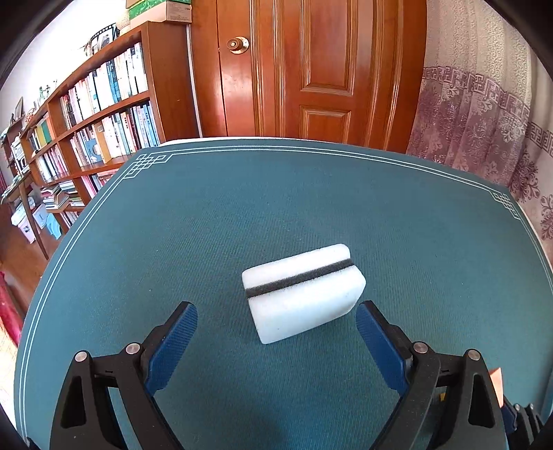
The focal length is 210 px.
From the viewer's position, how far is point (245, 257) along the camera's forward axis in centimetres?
16.3

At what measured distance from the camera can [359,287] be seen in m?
0.10

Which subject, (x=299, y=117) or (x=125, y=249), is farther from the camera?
(x=299, y=117)

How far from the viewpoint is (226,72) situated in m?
0.58

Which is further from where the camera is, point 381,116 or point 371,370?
point 381,116

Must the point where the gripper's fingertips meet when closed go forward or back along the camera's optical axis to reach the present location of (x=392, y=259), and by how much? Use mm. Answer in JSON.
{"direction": "forward", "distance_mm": 27}

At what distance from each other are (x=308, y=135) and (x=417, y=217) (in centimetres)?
66.4

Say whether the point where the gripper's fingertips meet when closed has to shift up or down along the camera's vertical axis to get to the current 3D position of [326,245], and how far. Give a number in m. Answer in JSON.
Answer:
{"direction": "up", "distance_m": 0.033}

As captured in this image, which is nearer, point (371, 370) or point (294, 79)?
point (371, 370)

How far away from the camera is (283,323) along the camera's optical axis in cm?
10.0

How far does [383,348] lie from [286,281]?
0.06 meters

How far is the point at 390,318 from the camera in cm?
12.8

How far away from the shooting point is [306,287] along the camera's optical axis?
3.79 inches

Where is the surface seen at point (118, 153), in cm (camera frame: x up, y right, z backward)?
(41.0, -73.0, -70.0)

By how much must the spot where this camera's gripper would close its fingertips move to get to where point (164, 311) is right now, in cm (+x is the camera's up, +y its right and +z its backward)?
(-1.5, -8.3, -0.3)

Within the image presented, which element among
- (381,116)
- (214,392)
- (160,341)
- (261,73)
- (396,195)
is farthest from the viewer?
(381,116)

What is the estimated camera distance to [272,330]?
10.3 cm

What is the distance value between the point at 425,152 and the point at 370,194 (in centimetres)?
45.0

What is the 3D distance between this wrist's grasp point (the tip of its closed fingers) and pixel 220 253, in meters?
0.06

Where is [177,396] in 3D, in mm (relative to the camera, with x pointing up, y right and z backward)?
(-95, -63, -96)

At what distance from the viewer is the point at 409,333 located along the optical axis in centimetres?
11.9

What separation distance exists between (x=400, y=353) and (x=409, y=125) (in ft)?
2.84

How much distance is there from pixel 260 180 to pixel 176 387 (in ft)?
0.68

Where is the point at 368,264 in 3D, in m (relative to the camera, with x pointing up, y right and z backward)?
(-0.017, 0.070, -0.156)

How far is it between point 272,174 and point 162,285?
16.3cm

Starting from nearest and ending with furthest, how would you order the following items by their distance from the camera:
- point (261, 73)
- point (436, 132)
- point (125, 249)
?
point (125, 249) → point (436, 132) → point (261, 73)

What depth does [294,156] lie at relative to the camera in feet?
0.85
